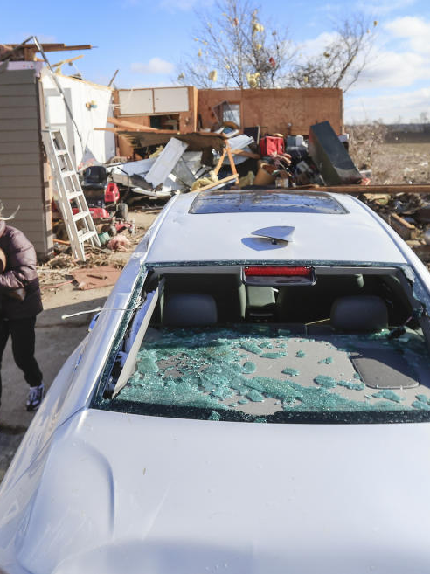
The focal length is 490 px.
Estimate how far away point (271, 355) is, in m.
2.117
